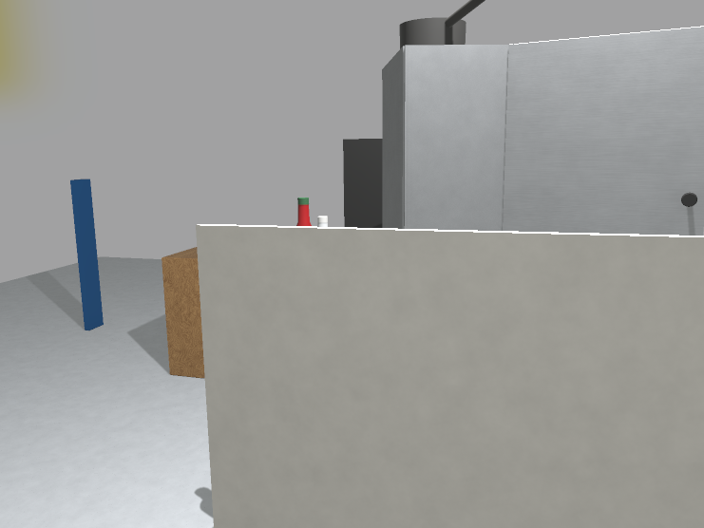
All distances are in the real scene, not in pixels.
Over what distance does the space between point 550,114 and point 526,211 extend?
211 mm

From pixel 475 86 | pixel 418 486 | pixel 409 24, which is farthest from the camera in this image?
pixel 409 24

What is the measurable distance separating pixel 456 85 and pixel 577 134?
0.274 metres

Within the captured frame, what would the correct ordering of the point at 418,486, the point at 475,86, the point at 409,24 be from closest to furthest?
the point at 418,486, the point at 475,86, the point at 409,24

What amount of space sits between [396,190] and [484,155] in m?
0.224

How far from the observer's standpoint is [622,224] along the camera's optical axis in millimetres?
1262

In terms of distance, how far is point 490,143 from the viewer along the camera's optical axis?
1.347m

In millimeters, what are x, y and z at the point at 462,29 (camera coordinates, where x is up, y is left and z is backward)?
(585, -275, -1516)

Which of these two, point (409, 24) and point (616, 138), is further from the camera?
point (409, 24)

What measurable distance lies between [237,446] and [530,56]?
1031 mm

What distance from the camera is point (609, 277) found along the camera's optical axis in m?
1.011

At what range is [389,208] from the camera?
1.611m

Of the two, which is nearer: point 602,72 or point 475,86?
point 602,72

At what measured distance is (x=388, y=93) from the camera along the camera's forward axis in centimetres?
157.3

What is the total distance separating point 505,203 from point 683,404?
21.59 inches

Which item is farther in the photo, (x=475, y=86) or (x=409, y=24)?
(x=409, y=24)

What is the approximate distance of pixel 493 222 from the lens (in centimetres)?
138.1

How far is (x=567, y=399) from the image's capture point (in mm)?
1067

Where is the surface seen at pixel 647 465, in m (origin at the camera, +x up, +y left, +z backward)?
(-0.347, -0.508, -1.051)

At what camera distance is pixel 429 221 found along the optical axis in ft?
4.499

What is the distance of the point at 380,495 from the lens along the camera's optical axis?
3.944 ft

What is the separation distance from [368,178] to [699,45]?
117.5 cm

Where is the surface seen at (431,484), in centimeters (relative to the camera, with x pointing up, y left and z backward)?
(-42.4, -15.3, -116.8)
